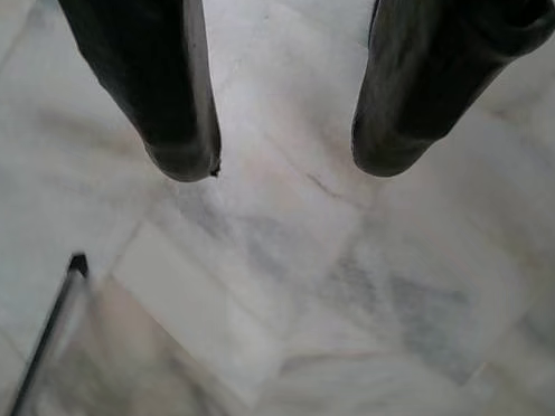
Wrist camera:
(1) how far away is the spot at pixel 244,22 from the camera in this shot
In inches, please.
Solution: The camera sees the spot at pixel 244,22 at a depth of 24.6 inches.
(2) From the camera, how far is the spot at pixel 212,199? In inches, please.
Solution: From where the picture was taken, the spot at pixel 212,199 is about 26.1 inches away.
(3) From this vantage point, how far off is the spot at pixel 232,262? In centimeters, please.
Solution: The spot at pixel 232,262 has a depth from the camera of 67.1 centimeters.
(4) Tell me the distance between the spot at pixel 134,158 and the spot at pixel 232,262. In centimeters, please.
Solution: The direct distance between the spot at pixel 134,158 and the spot at pixel 232,262 works out to 21.7 centimeters.
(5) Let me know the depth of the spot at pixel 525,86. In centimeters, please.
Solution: The spot at pixel 525,86 has a depth from the camera of 59.3 centimeters.
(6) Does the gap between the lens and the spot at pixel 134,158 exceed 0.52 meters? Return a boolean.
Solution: True
